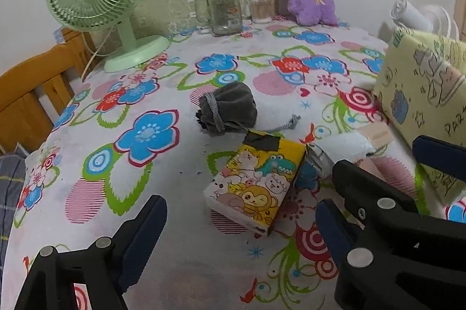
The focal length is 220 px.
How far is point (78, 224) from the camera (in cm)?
16.0
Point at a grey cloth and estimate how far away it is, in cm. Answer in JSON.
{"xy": [226, 109], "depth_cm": 20.2}
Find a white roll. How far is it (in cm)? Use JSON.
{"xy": [403, 12], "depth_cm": 48.3}
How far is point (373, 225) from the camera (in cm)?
6.3
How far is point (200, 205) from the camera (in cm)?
16.9
